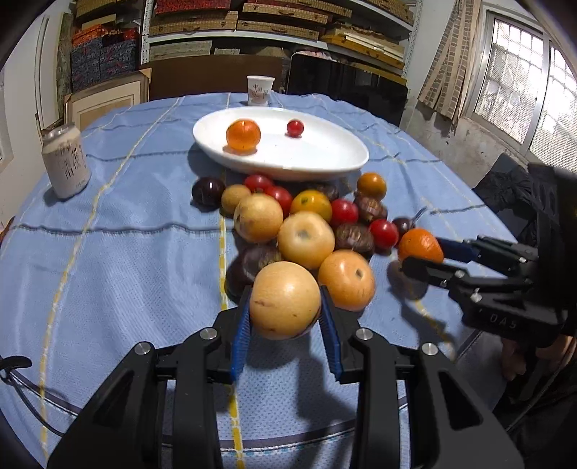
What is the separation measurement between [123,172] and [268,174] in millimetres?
203

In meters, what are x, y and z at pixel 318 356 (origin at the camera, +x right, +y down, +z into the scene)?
(0.021, 0.075, 0.126)

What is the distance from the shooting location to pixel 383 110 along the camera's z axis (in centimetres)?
141.2

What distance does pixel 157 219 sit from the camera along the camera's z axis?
0.606ft

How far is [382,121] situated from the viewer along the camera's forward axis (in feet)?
1.967

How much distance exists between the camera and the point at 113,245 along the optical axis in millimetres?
154

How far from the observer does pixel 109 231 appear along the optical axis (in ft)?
0.539

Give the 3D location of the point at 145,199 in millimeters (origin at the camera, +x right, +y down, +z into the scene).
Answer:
(-150, -42, 202)

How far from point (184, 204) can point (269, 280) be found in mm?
151

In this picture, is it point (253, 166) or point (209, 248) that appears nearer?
point (209, 248)

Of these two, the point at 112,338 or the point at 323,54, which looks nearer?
the point at 112,338

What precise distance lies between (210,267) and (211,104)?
52.8 cm

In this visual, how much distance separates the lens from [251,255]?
0.150 m

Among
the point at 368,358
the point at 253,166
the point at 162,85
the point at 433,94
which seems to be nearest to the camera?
the point at 368,358

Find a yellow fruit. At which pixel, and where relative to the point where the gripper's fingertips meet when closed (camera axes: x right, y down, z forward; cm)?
(285, 300), offset (0.0, -0.8, -3.7)

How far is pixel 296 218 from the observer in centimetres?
16.6

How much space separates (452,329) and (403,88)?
1.882 metres

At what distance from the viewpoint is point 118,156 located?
0.854ft
